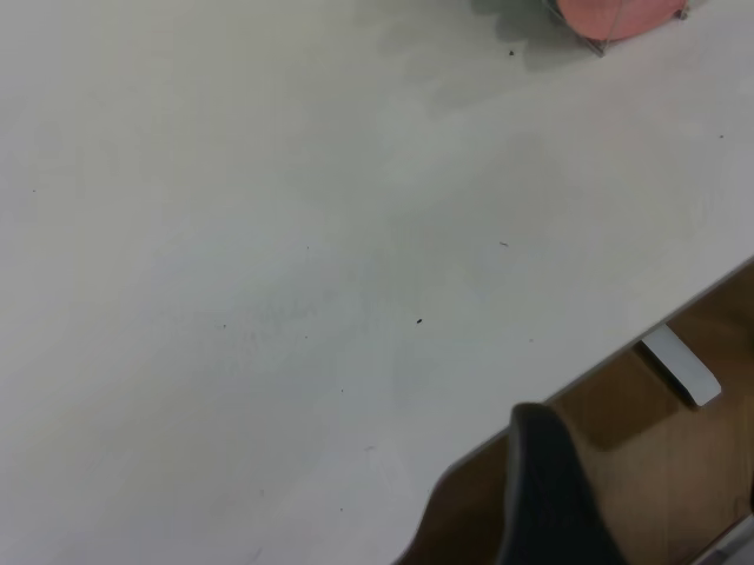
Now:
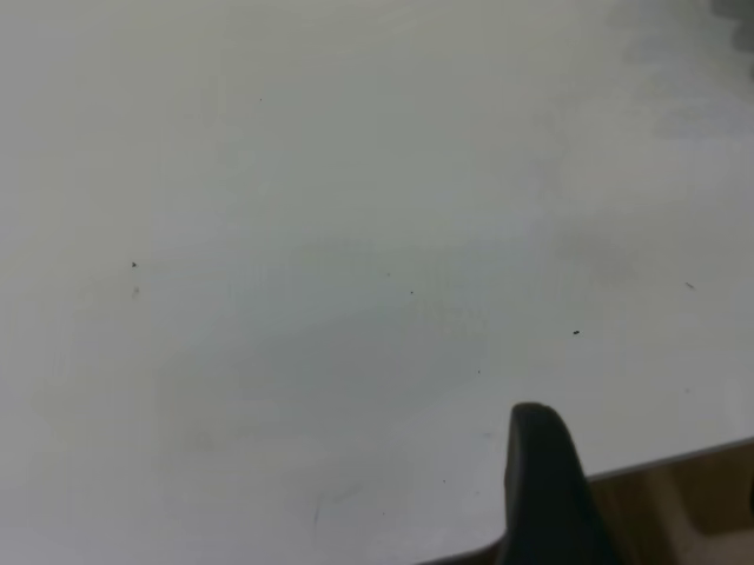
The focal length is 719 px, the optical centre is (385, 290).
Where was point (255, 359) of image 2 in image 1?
[72, 459]
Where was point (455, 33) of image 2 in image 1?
[189, 63]
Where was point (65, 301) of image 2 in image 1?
out of view
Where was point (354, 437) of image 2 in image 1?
[204, 502]
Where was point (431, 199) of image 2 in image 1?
[215, 235]
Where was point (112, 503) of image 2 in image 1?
out of view
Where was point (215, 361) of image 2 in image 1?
[27, 476]
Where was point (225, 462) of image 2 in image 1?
out of view
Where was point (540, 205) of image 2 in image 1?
[323, 211]
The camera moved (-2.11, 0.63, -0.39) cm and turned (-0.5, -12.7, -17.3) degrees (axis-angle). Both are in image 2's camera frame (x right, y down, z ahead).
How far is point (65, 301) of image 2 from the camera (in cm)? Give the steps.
In image 1: out of view, so can't triangulate
Estimated depth ≈ 44.3 cm
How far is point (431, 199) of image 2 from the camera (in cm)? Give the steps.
In image 1: (215, 235)
Lens distortion: small
Corrected for the turn = (215, 235) rotated by (0.5, 12.7, 17.3) degrees = (399, 207)
Shift in x = 399 - 431 = -32 px
Pixels from centre = 399 - 385 = 14 px
Depth = (focal length × move right - pixels from centre × move ahead) / shift = (719 × (-2.11) - 14 × (-0.39)) / (-32) = (-1517.09 - (-5.46)) / (-32) = -1511.63 / (-32) = 47.2 cm
